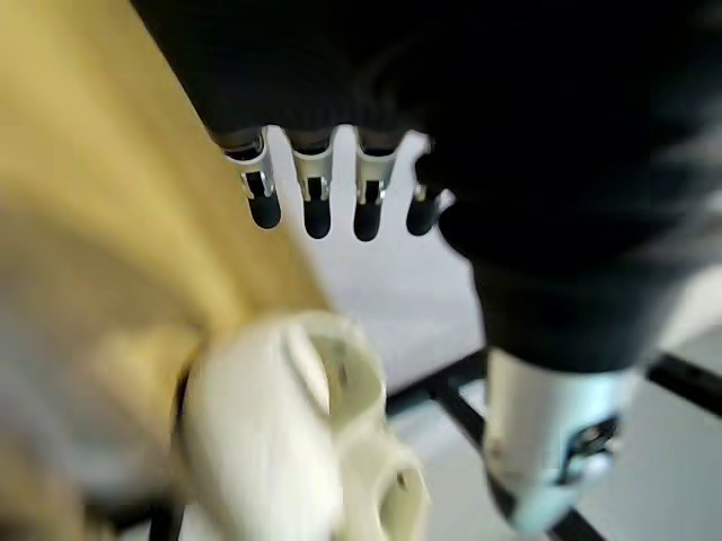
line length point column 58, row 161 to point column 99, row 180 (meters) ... 0.026
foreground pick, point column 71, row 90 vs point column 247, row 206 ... point column 71, row 90
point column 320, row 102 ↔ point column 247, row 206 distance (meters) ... 0.218
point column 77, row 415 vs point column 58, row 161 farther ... point column 77, row 415
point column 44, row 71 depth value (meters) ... 0.176
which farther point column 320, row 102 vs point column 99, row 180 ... point column 99, row 180
